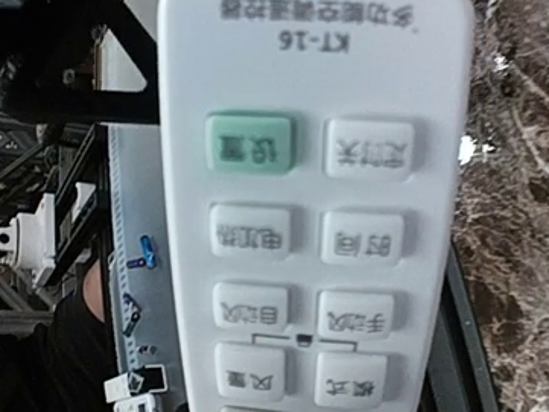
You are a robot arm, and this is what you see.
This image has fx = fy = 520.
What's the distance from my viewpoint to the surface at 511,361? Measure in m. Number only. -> 0.228
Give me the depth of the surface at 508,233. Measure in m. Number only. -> 0.236
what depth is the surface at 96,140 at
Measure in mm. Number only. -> 752
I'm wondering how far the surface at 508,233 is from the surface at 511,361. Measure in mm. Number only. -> 63
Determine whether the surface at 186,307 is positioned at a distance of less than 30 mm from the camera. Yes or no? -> No
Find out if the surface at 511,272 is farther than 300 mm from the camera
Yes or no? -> No
